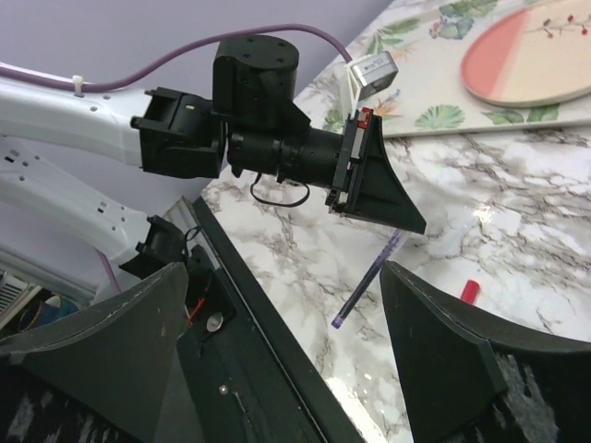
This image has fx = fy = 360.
How far from the camera would you say the surface at (572,193) is? [millimeters] Use a full sentence.
From the viewpoint of this photo, the surface at (572,193) is 361 millimeters away.
distance the surface at (225,167) and the surface at (418,421)
[millimeters] Use a full sentence.
As the crow flies, the surface at (225,167) to the surface at (418,421) is 736 millimeters.
between the surface at (418,421) and the surface at (449,192) which is further from camera
Use a full sentence.
Of the surface at (418,421) and the surface at (449,192), the one farther from the camera is the surface at (449,192).
From where this photo was taken, how far away is the surface at (562,54)? [millimeters] Tell me briefly.
The surface at (562,54) is at a depth of 443 millimeters.
